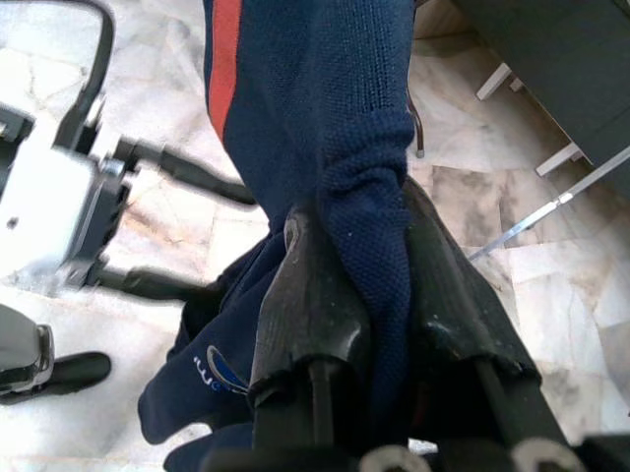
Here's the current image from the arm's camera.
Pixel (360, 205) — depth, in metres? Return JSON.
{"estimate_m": 0.061}
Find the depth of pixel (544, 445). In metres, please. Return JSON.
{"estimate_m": 0.069}
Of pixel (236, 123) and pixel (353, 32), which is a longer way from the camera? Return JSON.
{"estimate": "pixel (236, 123)"}
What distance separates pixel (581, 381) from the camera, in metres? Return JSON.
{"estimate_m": 1.088}
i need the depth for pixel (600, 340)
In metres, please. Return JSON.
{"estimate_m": 1.169}
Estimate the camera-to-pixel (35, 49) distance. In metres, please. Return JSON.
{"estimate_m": 1.023}
